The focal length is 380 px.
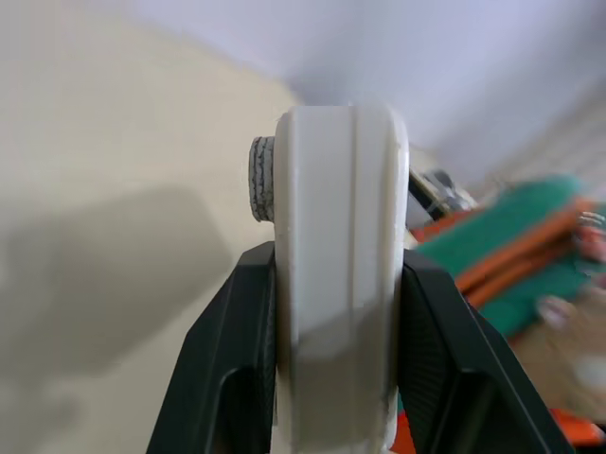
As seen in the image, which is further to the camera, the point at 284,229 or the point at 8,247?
the point at 8,247

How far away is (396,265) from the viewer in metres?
0.075

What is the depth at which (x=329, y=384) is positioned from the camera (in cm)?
7.7

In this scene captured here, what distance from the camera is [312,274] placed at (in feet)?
0.242

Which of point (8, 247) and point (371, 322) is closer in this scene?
point (371, 322)

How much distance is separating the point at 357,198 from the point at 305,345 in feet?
0.103

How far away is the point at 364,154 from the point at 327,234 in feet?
0.057

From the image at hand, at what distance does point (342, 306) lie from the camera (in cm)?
7.4

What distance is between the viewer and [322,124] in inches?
2.98

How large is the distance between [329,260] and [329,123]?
2.8 centimetres

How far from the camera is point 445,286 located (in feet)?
0.235

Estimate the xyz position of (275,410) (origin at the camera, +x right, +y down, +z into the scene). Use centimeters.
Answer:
(-0.6, 4.2, 8.5)

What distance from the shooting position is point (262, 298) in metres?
0.069

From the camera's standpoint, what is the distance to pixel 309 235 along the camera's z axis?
7.4cm

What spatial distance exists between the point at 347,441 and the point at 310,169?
0.060m

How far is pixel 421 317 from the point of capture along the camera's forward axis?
2.66 inches

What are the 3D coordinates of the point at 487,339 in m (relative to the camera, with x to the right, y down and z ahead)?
(0.031, 0.019, 0.062)

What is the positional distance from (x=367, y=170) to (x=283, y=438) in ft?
0.205

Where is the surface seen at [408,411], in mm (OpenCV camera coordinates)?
(21, 37, 74)
